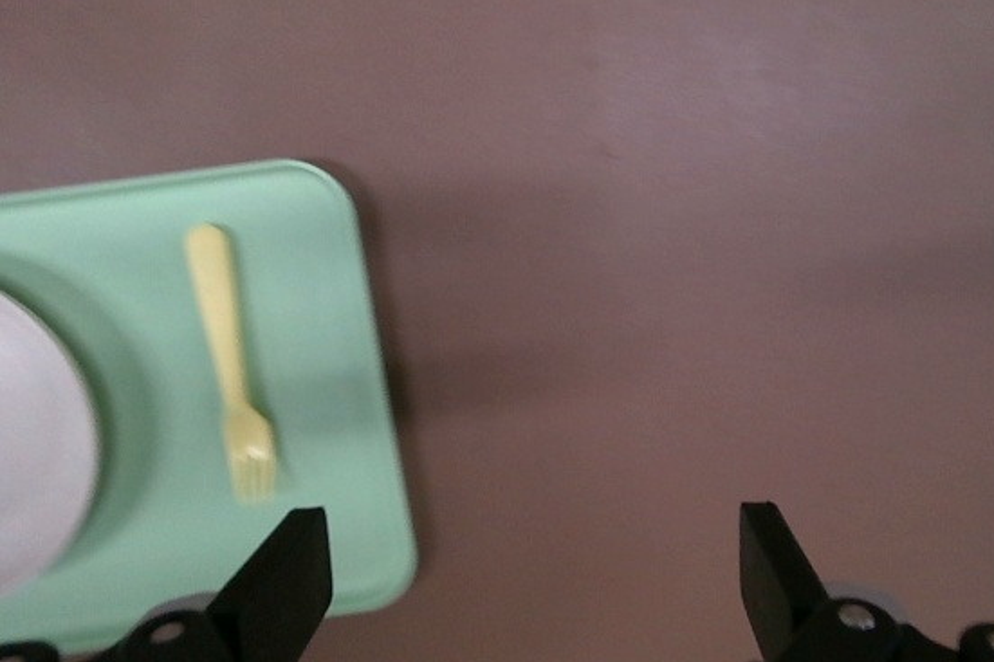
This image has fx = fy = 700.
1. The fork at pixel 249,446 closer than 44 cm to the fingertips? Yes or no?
yes
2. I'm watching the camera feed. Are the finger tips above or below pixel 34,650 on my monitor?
above
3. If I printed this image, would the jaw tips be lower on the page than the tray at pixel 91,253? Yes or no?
yes
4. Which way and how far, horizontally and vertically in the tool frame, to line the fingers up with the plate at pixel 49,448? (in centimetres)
29.1 cm to the left and 7.4 cm down
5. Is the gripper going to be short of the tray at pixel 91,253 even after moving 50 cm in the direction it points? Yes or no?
no
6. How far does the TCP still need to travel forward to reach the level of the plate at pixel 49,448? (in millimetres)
around 227 mm
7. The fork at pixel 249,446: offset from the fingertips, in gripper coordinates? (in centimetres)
17.8 cm to the left, 7.4 cm down and 22.9 cm forward
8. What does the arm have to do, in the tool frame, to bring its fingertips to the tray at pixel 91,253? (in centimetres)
25.7 cm to the left, 3.8 cm up and 22.5 cm forward
